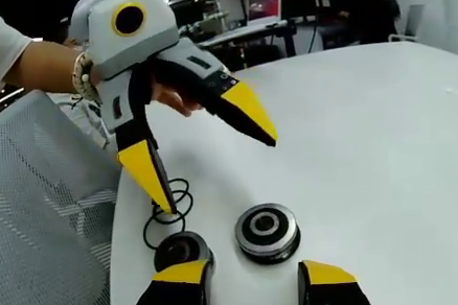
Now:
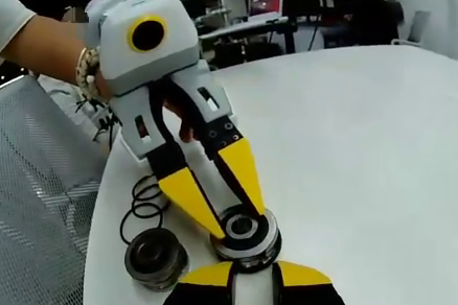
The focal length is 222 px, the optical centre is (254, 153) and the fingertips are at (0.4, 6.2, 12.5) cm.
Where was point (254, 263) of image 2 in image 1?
[279, 257]
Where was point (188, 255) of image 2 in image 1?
[214, 254]
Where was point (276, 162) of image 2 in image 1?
[290, 164]
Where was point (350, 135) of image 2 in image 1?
[357, 135]
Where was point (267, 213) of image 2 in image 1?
[286, 211]
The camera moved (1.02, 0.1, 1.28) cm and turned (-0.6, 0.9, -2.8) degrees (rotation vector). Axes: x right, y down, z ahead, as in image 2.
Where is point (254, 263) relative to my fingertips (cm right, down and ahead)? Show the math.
In image 1: (279, 257)
Lens distortion: too large to triangulate
Depth ≈ 11.7 cm
Right of the camera ≈ 0.0 cm
Down from the camera ≈ 6.3 cm
Offset = (right, down, depth) - fingertips = (0.0, 6.3, 11.7) - (0.4, 6.2, 12.5) = (-0.4, 0.1, -0.8) cm
Between the fingers? yes
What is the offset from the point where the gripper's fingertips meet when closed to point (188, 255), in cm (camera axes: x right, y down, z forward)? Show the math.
In image 1: (214, 254)
Lens distortion: too large to triangulate
Depth ≈ 13.7 cm
Right of the camera ≈ -4.6 cm
Down from the camera ≈ 7.0 cm
Offset = (right, down, depth) - fingertips = (-4.6, 7.0, 13.7) - (0.4, 6.2, 12.5) = (-5.0, 0.8, 1.2) cm
Between the fingers? maybe
